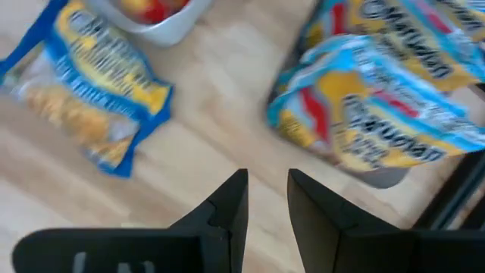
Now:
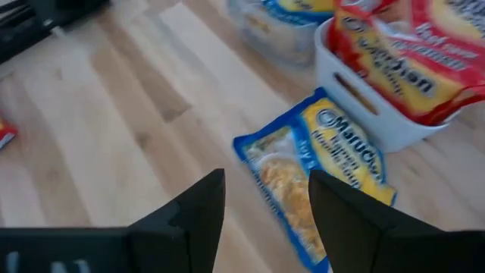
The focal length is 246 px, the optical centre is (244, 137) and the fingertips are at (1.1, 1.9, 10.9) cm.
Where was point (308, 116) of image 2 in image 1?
[62, 24]
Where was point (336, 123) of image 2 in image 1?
[92, 28]
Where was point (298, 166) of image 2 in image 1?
[63, 88]
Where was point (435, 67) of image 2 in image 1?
out of view
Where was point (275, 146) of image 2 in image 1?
[31, 71]
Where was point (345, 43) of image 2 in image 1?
out of view
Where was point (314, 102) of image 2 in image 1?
[64, 5]
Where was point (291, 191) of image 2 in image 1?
[67, 114]
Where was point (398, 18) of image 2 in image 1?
out of view
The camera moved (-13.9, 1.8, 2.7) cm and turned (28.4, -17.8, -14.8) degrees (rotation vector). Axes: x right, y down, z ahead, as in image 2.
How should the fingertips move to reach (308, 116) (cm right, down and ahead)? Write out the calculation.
In image 1: (62, 24)
Lens distortion: small
Without the rotation = (62, 24) rotated by (-28.4, 17.8, 14.8) degrees = (185, 135)
Disparity in x = 185 - 308 = -123 px
Pixels from centre = 185 - 244 = -59 px
Depth = (focal length * move right - pixels from centre * move ahead) / disparity = (246 * (-13.9) - (-59) * 2.7) / (-123) = (-3419.4 - (-159.3)) / (-123) = -3260.1 / (-123) = 26.5 cm
Right of the camera = (x - centre x) * depth / focal length = (308 - 244) * 26.5 / 246 = 6.9 cm
Down from the camera = (y - centre y) * depth / focal length = (116 - 137) * 26.5 / 246 = -2.3 cm
Offset = (right, down, depth) - fingertips = (6.9, -2.3, 26.5) - (1.1, 1.9, 10.9) = (5.8, -4.2, 15.6) cm
Between the fingers? no
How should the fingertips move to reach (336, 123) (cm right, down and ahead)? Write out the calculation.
In image 1: (92, 28)
Lens distortion: small
Without the rotation = (92, 28) rotated by (-28.4, 17.8, 14.8) degrees = (204, 141)
Disparity in x = 204 - 336 = -132 px
Pixels from centre = 204 - 244 = -40 px
Depth = (focal length * move right - pixels from centre * move ahead) / disparity = (246 * (-13.9) - (-40) * 2.7) / (-132) = (-3419.4 - (-108)) / (-132) = -3311.4 / (-132) = 25.1 cm
Right of the camera = (x - centre x) * depth / focal length = (336 - 244) * 25.1 / 246 = 9.4 cm
Down from the camera = (y - centre y) * depth / focal length = (123 - 137) * 25.1 / 246 = -1.4 cm
Offset = (right, down, depth) - fingertips = (9.4, -1.4, 25.1) - (1.1, 1.9, 10.9) = (8.3, -3.3, 14.2) cm
Between the fingers? no
